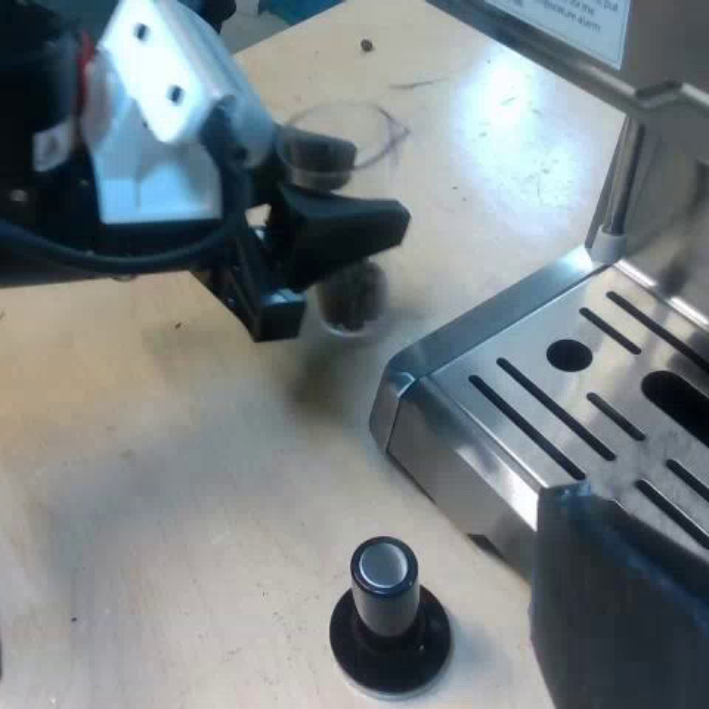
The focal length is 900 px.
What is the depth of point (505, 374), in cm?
39.5
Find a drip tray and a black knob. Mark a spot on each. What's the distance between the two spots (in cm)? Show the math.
Drip tray: pixel (585, 390), depth ≈ 38.4 cm
Black knob: pixel (389, 634), depth ≈ 35.4 cm
Gap in the image plane ≈ 12.9 cm
Depth gap = 38.4 − 35.4 = 3.0 cm
Distance = √(gap in the image plane² + depth gap²) = √(12.9² + 3.0²) = 13.2 cm
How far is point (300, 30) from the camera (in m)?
0.707
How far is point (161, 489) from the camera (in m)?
0.454
